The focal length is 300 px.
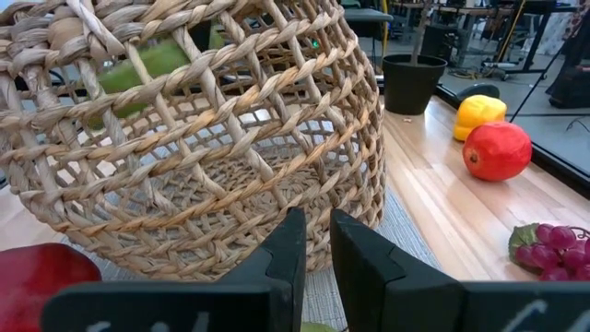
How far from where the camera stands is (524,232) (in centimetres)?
27.3

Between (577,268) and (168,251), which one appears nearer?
(168,251)

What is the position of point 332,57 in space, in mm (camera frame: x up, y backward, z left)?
(54, -148, -20)

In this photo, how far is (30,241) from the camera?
0.937 ft

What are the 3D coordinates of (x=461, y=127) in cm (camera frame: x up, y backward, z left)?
(6.3, -48.6, -27.5)

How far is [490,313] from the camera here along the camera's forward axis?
36 mm

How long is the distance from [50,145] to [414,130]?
0.51 meters

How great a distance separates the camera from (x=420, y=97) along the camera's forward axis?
0.58 meters

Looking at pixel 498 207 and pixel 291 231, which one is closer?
pixel 291 231

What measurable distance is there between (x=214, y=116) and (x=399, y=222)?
0.26 m

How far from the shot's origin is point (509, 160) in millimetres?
360

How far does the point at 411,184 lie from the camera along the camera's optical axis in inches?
14.85

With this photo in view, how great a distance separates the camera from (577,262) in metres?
0.22

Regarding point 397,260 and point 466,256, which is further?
point 466,256

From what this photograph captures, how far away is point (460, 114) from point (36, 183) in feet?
1.75

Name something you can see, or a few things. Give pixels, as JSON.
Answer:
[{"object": "weave", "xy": [151, 64]}]

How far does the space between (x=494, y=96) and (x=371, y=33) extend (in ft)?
1.71

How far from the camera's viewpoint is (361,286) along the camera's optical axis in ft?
0.24
